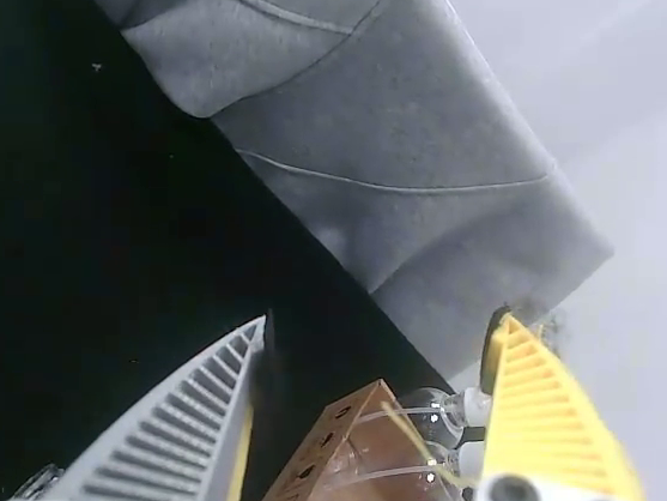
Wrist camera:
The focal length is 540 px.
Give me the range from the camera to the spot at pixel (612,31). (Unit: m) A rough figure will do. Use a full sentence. The depth of the spot at pixel (612,31) is 1.12m.
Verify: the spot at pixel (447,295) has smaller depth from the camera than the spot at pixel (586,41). Yep.
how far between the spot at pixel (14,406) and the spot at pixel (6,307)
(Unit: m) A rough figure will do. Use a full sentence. A straight line from the spot at pixel (14,406) to the spot at pixel (6,307) would be 0.05m long.
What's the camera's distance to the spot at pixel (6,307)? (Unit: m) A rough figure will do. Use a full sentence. The distance between the lens and the spot at pixel (6,307) is 0.25m.
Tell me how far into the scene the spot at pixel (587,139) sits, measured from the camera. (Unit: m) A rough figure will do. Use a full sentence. The range from the camera to the spot at pixel (587,139) is 1.09m.
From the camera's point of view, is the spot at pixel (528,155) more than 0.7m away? Nope.
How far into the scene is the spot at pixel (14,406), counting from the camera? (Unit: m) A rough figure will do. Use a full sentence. The range from the camera to the spot at pixel (14,406) is 0.23m.
